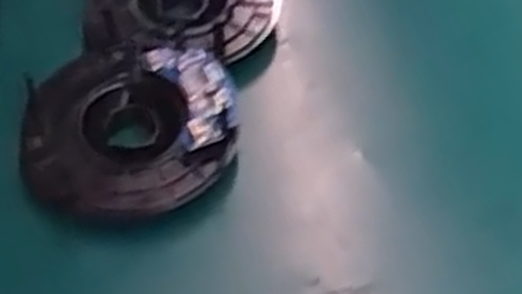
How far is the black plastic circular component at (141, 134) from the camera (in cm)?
42.7
